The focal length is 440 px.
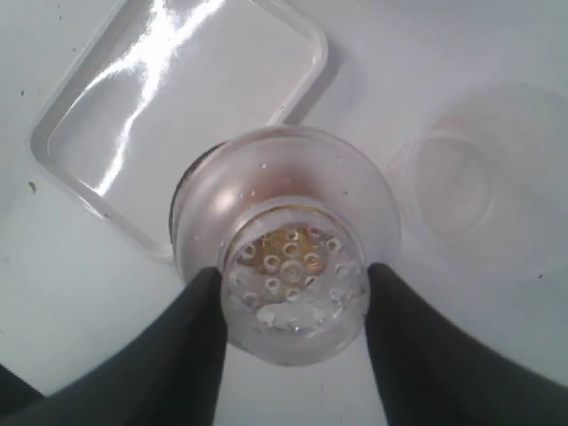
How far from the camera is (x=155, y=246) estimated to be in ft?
1.227

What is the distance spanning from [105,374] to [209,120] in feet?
1.048

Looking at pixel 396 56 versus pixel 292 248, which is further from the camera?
pixel 396 56

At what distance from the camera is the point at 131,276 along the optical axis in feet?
1.229

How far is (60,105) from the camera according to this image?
385 millimetres

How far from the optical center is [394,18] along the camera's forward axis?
37.0 centimetres

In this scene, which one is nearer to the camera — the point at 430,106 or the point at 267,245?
the point at 267,245

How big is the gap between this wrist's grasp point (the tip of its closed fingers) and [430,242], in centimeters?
27.1

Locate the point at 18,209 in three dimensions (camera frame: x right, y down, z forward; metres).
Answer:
(-0.231, 0.012, 0.386)

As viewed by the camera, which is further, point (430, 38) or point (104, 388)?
point (430, 38)

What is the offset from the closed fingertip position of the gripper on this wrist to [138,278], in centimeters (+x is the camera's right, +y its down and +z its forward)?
(-12.4, 3.7, 25.4)

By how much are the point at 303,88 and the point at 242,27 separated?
7.5cm

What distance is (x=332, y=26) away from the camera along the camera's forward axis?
37.4 cm

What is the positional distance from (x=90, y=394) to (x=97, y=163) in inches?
13.65

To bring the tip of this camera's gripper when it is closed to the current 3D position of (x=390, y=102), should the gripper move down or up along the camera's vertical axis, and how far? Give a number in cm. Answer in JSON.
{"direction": "up", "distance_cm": 11.2}

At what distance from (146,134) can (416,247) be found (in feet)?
0.812

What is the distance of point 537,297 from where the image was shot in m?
0.353

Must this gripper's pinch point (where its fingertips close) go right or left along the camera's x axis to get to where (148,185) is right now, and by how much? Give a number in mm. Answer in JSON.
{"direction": "left", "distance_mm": 117}

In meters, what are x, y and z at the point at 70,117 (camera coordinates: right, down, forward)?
(-0.185, -0.068, 0.385)

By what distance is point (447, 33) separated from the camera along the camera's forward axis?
0.367 meters

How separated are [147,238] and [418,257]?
228 mm

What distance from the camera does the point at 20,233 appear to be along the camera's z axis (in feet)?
1.261

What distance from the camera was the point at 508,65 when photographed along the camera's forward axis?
14.41 inches

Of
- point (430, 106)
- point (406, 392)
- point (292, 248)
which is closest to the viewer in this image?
point (406, 392)

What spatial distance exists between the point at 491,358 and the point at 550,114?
0.356 metres

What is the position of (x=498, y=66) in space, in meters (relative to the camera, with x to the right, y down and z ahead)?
(0.178, -0.107, 0.366)

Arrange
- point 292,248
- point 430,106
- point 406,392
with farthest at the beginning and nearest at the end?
point 430,106 > point 292,248 > point 406,392
